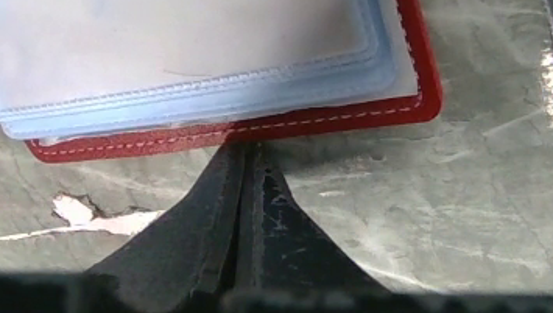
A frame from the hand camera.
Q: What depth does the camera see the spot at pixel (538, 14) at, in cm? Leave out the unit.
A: 11.4
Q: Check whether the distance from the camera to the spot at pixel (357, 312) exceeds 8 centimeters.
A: no
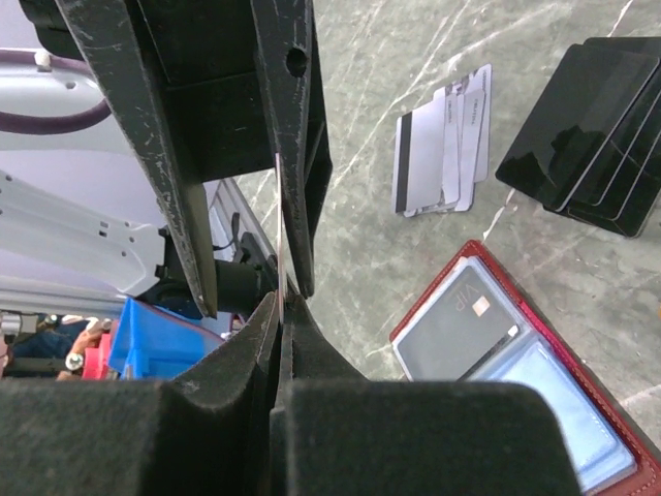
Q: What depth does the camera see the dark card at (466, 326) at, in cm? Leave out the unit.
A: 28.4
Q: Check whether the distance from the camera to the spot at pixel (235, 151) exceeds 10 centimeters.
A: yes
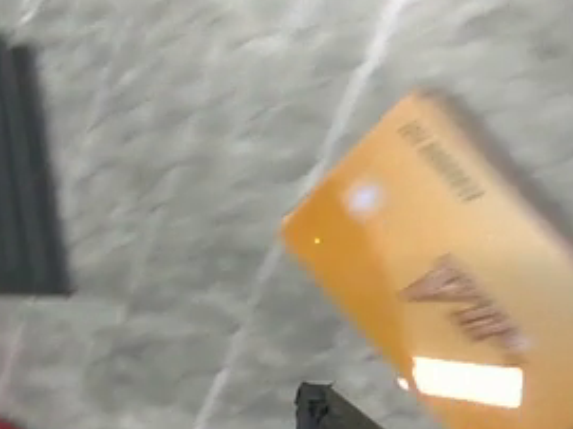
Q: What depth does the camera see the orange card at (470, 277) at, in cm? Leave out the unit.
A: 23.5
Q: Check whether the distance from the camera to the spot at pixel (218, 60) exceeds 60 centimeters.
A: no
